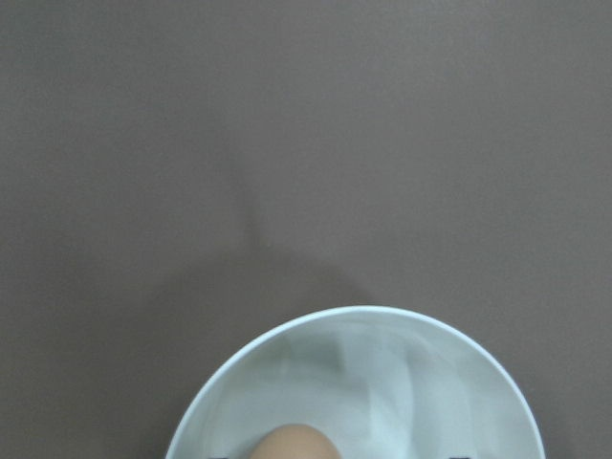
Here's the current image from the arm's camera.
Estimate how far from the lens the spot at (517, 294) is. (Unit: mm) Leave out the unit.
190
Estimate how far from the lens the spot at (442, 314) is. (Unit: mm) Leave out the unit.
186
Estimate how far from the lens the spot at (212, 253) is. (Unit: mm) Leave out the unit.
174
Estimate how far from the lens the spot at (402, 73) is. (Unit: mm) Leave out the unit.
187
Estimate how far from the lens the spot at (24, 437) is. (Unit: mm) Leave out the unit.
163
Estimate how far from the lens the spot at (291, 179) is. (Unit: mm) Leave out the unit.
179
